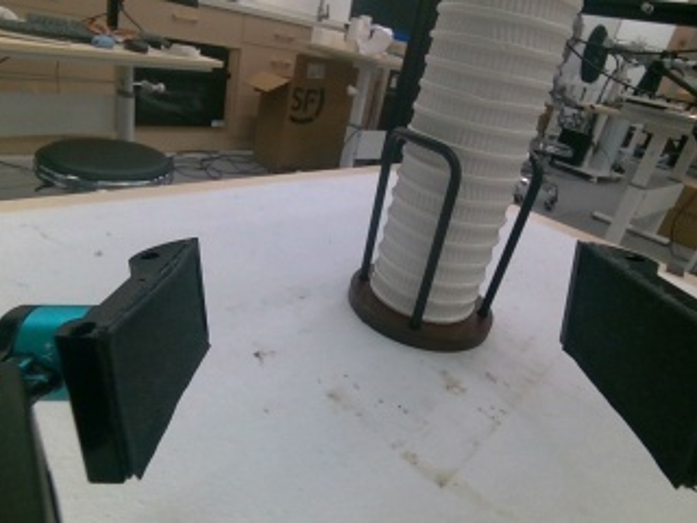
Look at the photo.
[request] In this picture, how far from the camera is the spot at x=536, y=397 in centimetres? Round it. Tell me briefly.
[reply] About 29 cm from the camera.
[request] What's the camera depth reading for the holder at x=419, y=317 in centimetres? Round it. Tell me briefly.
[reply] 30 cm from the camera.
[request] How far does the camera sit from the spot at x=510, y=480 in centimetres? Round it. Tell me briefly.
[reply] Estimated at 22 cm.
